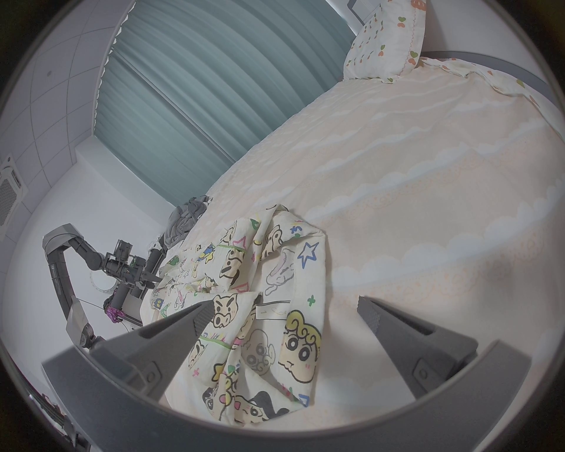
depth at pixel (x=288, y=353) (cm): 8.4
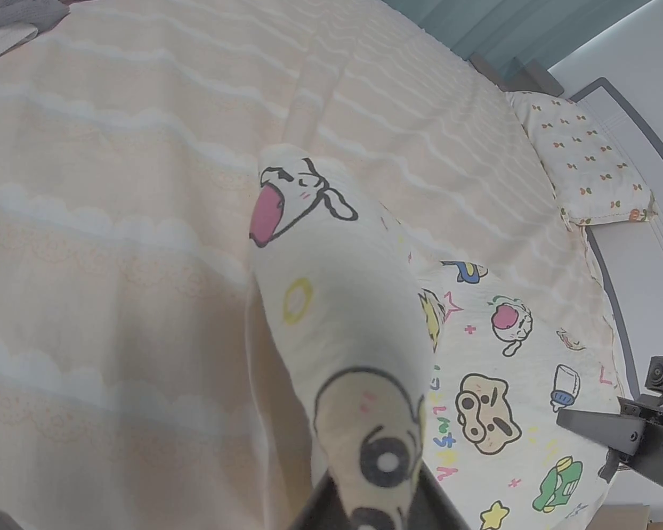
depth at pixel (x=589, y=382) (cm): 13.0
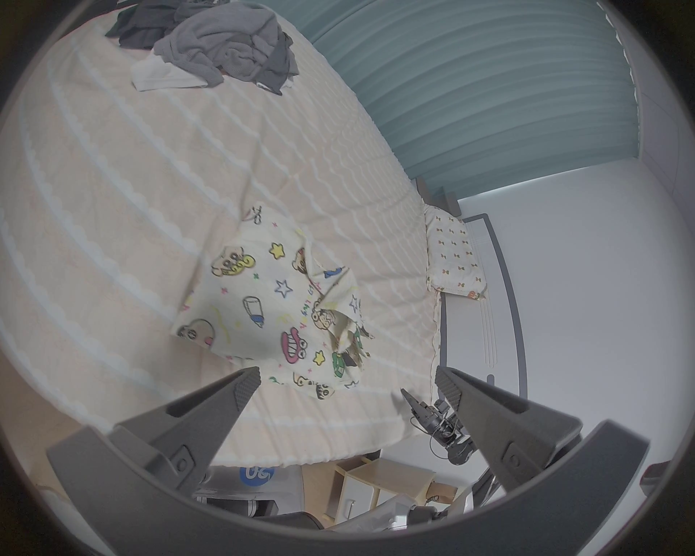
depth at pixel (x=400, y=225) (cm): 77.1
